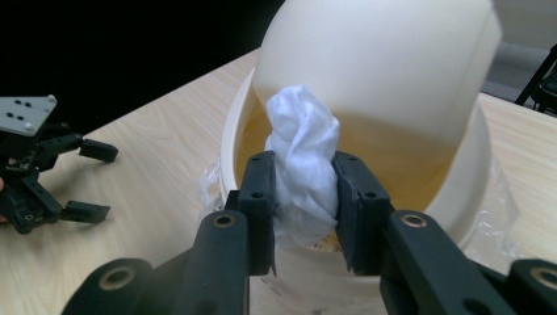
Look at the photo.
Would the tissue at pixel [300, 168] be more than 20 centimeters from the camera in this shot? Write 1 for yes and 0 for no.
0
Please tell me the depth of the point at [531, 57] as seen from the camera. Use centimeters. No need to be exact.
166 centimeters.
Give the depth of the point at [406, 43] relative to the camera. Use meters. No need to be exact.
0.10 meters.
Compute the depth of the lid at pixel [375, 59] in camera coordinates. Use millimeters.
100 millimeters.
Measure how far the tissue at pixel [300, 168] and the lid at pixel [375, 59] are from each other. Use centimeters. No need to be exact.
5 centimeters.
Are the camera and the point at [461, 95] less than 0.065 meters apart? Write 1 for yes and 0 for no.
0
